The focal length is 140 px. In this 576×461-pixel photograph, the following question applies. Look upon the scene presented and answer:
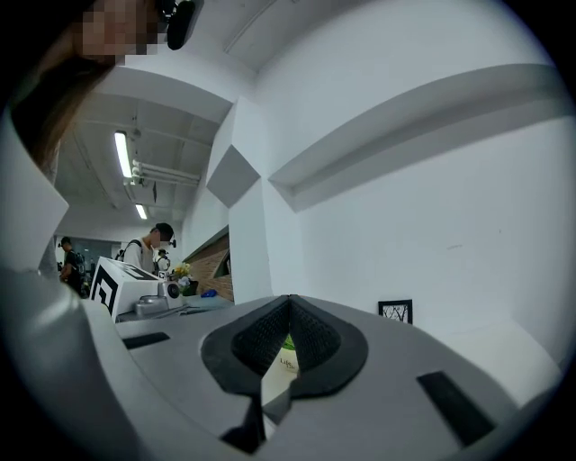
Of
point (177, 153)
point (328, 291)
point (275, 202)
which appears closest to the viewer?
point (328, 291)

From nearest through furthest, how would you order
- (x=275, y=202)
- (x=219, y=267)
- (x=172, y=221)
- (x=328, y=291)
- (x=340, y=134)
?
(x=340, y=134) < (x=328, y=291) < (x=275, y=202) < (x=219, y=267) < (x=172, y=221)

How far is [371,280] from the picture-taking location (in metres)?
0.422

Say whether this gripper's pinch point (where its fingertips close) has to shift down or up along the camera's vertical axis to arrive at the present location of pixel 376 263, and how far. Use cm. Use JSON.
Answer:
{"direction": "down", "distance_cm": 6.8}

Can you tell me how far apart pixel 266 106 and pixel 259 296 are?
1.120 m

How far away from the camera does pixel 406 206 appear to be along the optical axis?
1.190 feet

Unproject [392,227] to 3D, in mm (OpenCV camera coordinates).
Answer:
(341, -4, 391)

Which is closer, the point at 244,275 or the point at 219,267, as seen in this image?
the point at 244,275

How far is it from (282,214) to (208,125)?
2.070 meters

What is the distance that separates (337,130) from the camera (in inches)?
15.24

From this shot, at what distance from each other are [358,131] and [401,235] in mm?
387

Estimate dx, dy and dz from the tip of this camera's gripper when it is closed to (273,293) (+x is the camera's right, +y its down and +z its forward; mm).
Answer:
(-58, 193, 372)

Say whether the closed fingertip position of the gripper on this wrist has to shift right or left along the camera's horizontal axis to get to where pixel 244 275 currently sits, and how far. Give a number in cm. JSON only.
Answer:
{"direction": "left", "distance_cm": 22.4}

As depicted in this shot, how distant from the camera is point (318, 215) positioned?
602 millimetres

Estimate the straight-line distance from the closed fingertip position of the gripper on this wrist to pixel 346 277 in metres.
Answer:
0.463

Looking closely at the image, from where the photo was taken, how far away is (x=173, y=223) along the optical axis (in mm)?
3830

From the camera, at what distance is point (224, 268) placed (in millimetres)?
894

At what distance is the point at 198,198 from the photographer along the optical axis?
207.7 cm

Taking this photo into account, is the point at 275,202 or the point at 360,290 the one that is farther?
the point at 275,202

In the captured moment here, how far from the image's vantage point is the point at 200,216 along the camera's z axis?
181.1cm

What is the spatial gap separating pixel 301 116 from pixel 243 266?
756mm

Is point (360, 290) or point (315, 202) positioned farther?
point (315, 202)

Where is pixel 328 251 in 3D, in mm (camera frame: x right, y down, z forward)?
(158, 97, 554)

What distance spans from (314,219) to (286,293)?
342 mm

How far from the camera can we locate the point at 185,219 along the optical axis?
326.4cm

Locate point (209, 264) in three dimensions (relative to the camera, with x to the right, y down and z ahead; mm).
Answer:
(-1183, 520, 1773)

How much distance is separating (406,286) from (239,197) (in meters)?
0.863
